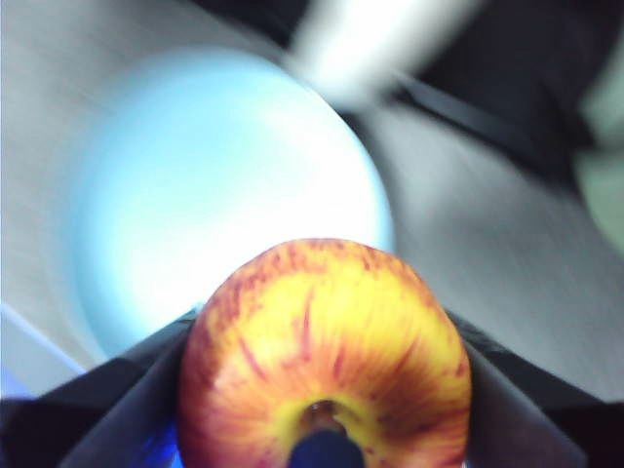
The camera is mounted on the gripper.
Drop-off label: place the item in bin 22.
### What's the depth of the apple at pixel (324, 357) in this frame, in cm?
8.6 cm

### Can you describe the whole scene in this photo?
A red and yellow apple fills the lower middle of the view, with dark gripper fingers on either side of it. Behind it is a blurry pale blue round object on a grey surface, with dark and whitish shapes toward the top.

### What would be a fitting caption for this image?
A close-up of a red and yellow apple in front of a blurred light blue round object.

### What's the depth to pixel (339, 410), in cm?
9.0 cm

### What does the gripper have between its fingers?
The gripper has a red and yellow apple between its fingers.

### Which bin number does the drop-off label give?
The label gives bin 22.

